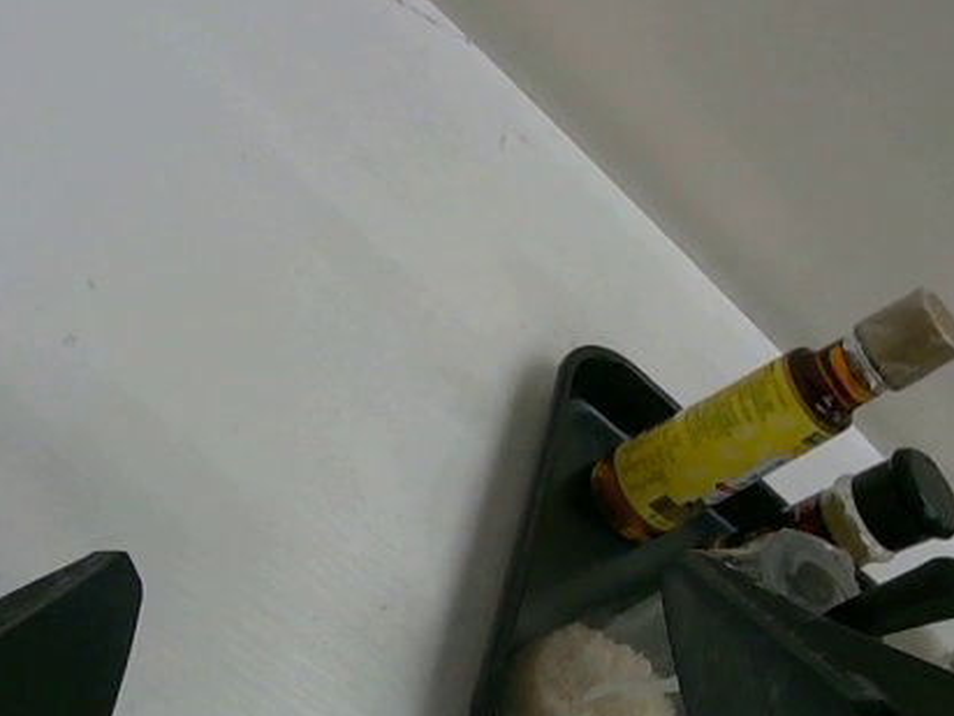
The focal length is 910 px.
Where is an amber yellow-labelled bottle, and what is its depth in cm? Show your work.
Position in the image: (769, 418)
Endpoints: (602, 512), (949, 312)
Size in pixels = √((949 − 602)² + (512 − 312)²) = 401 px
Physical size ≈ 15.1 cm
Depth = focal length × physical size ÷ size in pixels = 910 × 15.1 ÷ 401 = 34.3 cm
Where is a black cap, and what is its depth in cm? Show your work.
Position in the image: (908, 506)
Endpoints: (865, 523), (946, 482)
Size in pixels = √((946 − 865)² + (523 − 482)²) = 91 px
Physical size ≈ 3.8 cm
Depth = focal length × physical size ÷ size in pixels = 910 × 3.8 ÷ 91 = 38.0 cm
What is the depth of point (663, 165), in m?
0.58
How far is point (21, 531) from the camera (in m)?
0.24
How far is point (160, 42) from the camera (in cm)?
35.9
